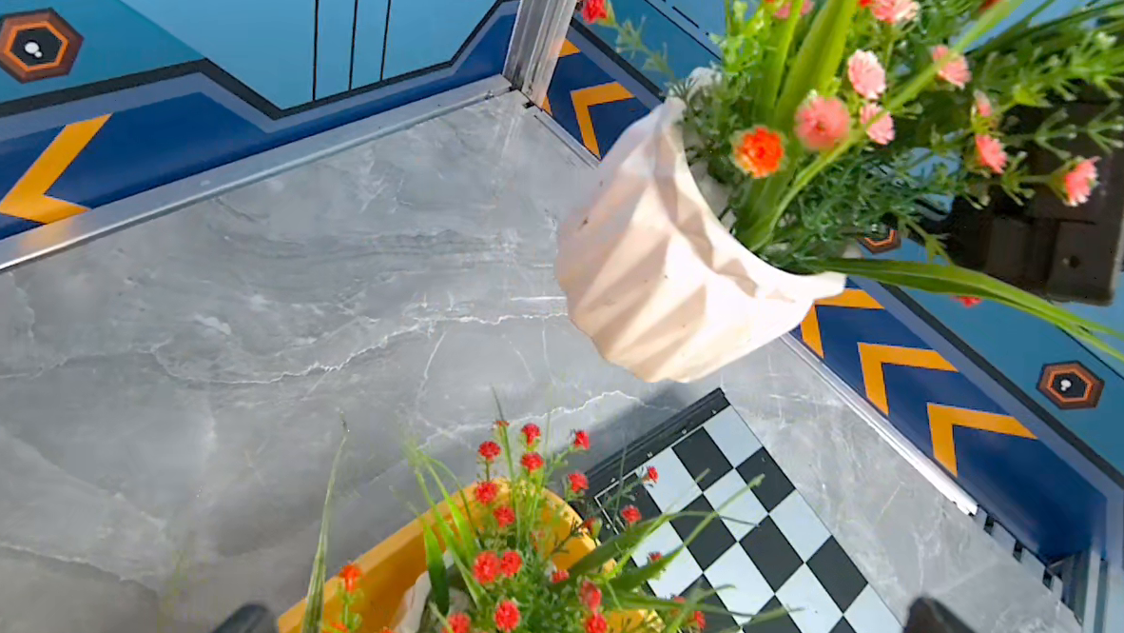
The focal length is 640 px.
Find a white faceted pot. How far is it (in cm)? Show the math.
Position in the image: (673, 297)
Opposite edges: (598, 184), (754, 349)
Size in the image = √((754 − 598)² + (349 − 184)²) = 227 px
Physical size ≈ 7.6 cm
Depth = focal length × physical size / size in the image = 640 × 7.6 / 227 = 21.4 cm
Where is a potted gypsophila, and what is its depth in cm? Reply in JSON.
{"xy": [914, 79], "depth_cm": 15.2}
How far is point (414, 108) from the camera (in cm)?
64.2
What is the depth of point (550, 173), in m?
0.653
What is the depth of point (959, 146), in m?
0.160
